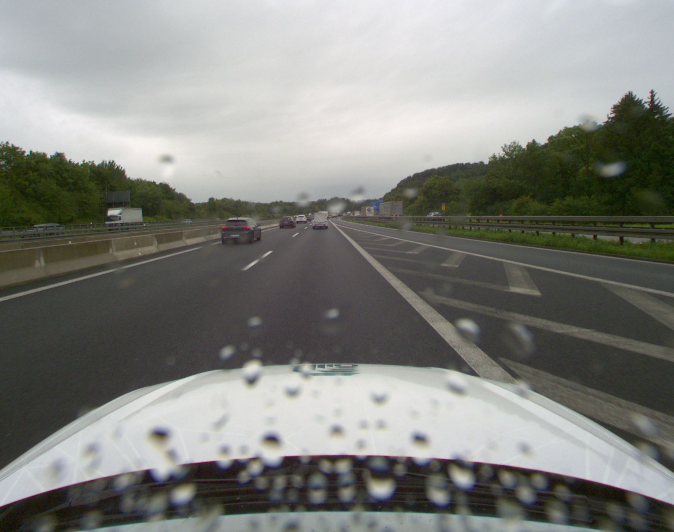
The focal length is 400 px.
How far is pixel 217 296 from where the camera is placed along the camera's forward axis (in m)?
7.69

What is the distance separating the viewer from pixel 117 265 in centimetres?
1277

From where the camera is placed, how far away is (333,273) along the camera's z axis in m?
10.5

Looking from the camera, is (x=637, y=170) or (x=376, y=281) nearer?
(x=376, y=281)

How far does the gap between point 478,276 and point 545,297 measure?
99.4 inches

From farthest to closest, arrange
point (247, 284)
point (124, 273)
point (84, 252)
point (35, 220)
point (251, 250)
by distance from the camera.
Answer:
point (35, 220), point (251, 250), point (84, 252), point (124, 273), point (247, 284)

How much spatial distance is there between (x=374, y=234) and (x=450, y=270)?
20113 mm

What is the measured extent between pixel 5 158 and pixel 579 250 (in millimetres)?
77269

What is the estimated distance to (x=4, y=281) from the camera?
877 cm

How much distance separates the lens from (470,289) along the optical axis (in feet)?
26.8

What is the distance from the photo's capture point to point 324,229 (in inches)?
1700

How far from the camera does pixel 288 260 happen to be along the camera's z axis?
1366cm

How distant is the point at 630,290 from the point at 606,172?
224 feet

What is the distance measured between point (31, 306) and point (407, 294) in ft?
21.9

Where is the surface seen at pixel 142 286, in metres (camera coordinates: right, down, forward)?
(-4.35, 0.43, 8.83)

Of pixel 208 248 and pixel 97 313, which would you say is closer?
pixel 97 313

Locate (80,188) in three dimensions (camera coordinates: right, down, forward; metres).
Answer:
(-50.40, -14.96, 74.75)

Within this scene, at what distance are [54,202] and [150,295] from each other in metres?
69.5

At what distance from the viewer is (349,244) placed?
66.9 feet

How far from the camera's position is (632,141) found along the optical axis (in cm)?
5997

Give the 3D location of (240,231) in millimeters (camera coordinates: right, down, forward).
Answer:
(-5211, -1885, 21052)

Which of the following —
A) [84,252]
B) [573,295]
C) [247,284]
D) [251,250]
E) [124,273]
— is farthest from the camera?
[251,250]

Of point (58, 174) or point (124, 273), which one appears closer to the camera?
point (124, 273)
